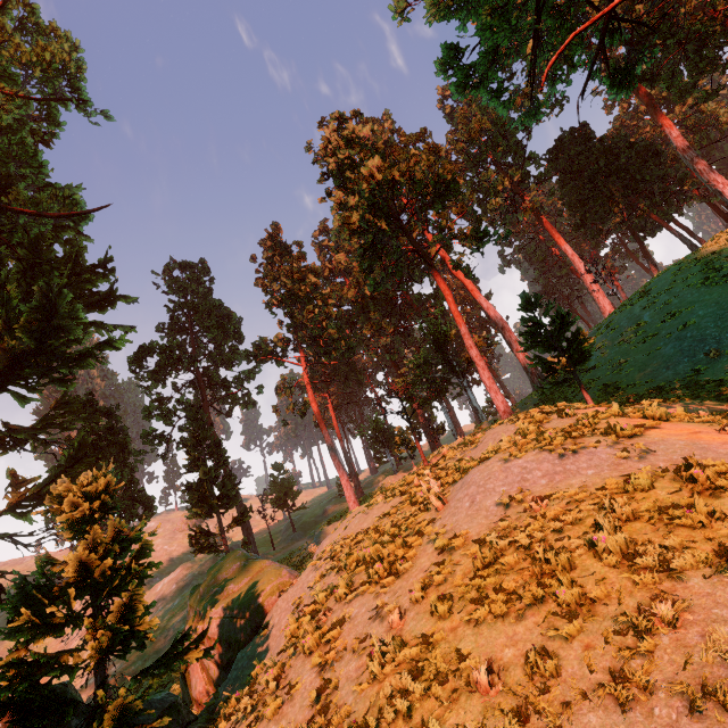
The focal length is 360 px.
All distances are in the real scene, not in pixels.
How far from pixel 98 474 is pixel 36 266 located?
22.4 metres

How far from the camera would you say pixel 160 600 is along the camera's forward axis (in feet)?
141

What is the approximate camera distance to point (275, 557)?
36812mm

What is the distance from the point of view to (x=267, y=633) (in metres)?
13.2

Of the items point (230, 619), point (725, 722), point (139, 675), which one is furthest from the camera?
point (230, 619)

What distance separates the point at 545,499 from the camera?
7371mm

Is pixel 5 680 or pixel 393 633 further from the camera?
pixel 5 680

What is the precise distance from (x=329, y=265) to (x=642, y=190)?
36.4 meters

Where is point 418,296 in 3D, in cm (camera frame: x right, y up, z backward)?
(627, 785, -4222)

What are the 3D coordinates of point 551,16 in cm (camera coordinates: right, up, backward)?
(556, 1033, -1082)

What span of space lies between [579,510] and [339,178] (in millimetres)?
25226

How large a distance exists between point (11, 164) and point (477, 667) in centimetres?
3481

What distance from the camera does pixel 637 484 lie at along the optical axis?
21.2 ft

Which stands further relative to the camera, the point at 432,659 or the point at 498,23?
the point at 498,23

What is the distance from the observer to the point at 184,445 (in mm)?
30562

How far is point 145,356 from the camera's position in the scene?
3462cm

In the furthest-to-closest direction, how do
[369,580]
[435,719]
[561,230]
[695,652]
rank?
[561,230] > [369,580] > [435,719] > [695,652]

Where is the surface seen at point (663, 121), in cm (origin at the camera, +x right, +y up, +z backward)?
(2611, 2115, -3170)

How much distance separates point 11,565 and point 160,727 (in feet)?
322

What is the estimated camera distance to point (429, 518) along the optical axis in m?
9.84

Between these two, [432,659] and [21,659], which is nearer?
[432,659]

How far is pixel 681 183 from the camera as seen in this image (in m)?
40.4

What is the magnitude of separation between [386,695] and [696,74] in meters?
60.4
